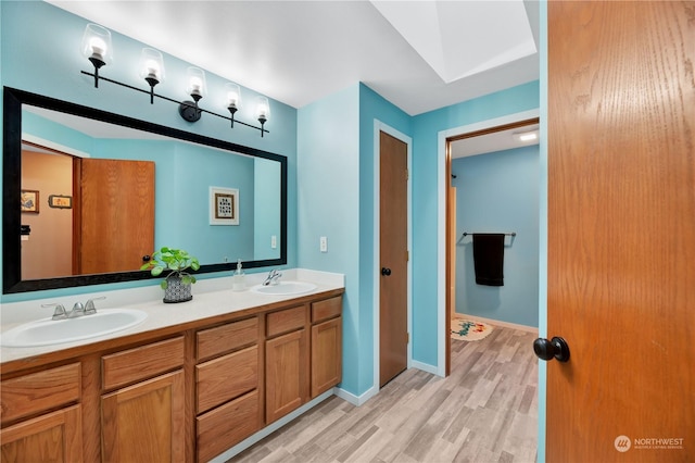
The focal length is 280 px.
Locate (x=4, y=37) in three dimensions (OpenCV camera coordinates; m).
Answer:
(-1.56, -0.88, 1.25)

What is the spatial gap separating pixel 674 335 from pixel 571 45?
2.24 feet

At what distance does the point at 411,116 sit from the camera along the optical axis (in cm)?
268

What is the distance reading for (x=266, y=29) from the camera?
154 centimetres

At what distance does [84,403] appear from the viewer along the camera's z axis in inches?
42.6

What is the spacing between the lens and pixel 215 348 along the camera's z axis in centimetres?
145

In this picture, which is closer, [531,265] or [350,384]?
[350,384]

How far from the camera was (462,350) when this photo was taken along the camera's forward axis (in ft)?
9.87

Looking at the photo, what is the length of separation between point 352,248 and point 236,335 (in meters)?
0.98

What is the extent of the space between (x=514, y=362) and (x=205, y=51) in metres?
3.64

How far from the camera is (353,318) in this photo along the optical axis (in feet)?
6.95

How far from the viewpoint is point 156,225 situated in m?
1.74

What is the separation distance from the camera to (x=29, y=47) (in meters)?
1.32

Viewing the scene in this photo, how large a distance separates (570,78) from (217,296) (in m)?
1.99

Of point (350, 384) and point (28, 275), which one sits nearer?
point (28, 275)

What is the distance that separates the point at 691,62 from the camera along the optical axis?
47cm

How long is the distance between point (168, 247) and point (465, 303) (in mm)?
3836

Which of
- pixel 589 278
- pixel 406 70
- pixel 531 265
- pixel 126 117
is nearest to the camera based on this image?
pixel 589 278

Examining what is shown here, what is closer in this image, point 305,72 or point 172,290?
point 172,290

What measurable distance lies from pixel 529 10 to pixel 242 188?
2.08 m

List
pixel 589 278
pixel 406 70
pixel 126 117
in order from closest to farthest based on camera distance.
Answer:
pixel 589 278
pixel 126 117
pixel 406 70

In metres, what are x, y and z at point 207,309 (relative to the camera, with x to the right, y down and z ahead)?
(-0.77, 0.43, 1.52)

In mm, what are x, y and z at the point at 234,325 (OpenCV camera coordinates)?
(-630, 521, 1528)
